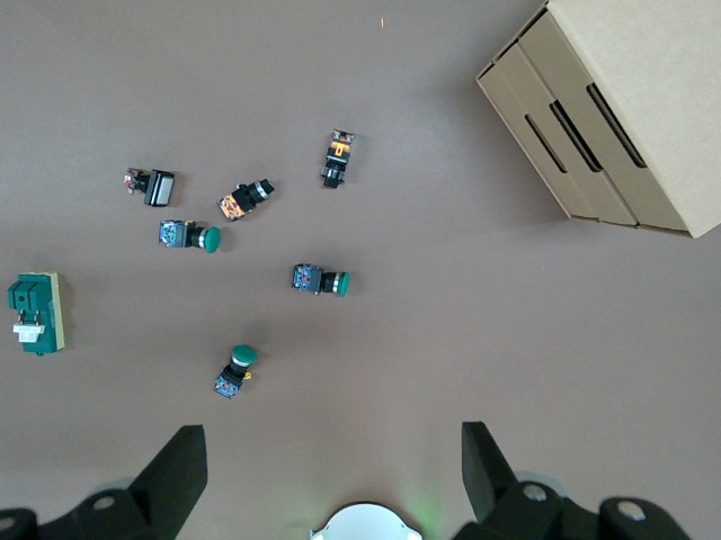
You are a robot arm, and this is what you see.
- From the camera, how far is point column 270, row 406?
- About 0.696 m
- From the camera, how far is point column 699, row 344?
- About 0.666 m
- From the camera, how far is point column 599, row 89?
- About 0.364 m
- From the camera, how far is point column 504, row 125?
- About 0.608 m
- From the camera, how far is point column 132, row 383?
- About 0.691 m
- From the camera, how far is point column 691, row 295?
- About 0.651 m
